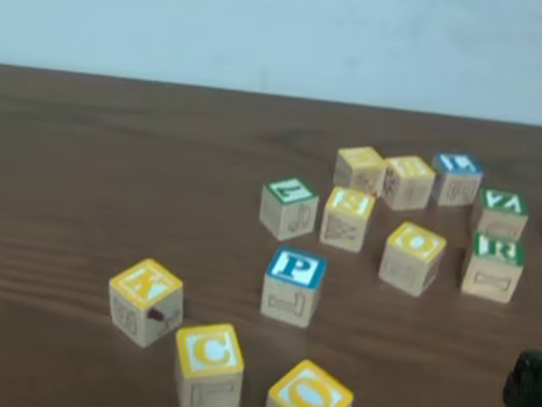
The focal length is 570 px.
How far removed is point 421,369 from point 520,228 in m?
0.15

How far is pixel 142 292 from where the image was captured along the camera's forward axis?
0.31m

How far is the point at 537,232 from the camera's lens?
1.471 ft

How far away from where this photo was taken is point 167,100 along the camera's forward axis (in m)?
0.58

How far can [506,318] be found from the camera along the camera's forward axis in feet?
1.21

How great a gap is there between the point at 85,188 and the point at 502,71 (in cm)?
42.5

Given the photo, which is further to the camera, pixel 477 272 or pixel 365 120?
pixel 365 120

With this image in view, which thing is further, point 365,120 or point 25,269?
point 365,120

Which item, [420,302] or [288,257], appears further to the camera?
[420,302]

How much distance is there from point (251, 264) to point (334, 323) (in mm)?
70

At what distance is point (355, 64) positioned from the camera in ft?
1.95

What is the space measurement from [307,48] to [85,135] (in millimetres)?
244

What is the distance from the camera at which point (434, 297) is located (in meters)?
0.38

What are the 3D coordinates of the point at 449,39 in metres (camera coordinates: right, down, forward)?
(0.177, -0.163, 0.574)

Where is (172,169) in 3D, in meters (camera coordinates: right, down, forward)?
(-0.083, -0.029, 0.472)

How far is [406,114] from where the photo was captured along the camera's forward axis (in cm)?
60.5

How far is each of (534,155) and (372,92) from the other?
0.551 ft

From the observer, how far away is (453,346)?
1.125 ft

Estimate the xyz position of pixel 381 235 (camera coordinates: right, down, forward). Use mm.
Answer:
(79, 23, 423)

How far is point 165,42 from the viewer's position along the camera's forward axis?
59.9 centimetres

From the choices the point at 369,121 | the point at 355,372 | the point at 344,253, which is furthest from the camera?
the point at 369,121

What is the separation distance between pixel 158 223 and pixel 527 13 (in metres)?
0.41

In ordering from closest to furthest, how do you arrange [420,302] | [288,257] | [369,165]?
1. [288,257]
2. [420,302]
3. [369,165]
